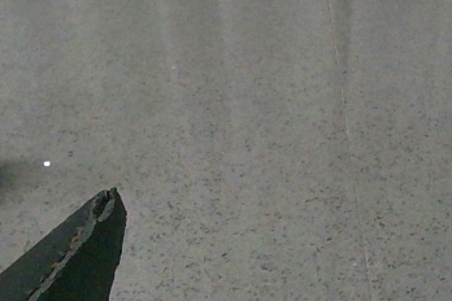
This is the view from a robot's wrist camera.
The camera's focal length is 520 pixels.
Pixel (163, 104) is zero inches above the floor.
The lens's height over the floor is nine inches.
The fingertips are six inches off the floor.
